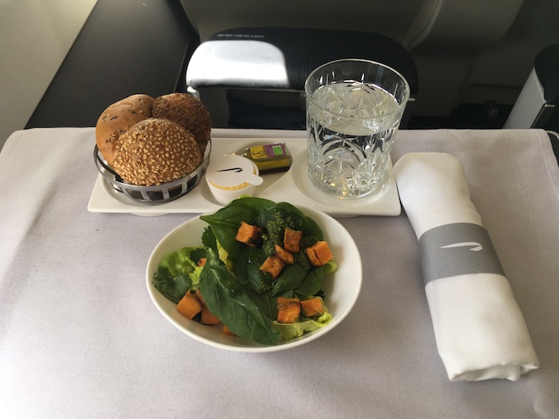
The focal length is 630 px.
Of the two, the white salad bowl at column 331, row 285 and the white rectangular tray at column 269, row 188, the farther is the white rectangular tray.
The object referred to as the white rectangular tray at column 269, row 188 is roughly 272 mm long.
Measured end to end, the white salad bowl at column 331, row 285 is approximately 159 mm.
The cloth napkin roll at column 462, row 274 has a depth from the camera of 474 mm.
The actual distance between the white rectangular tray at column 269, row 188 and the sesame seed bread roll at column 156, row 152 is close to 111 mm.
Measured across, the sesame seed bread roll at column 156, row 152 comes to 71 mm.
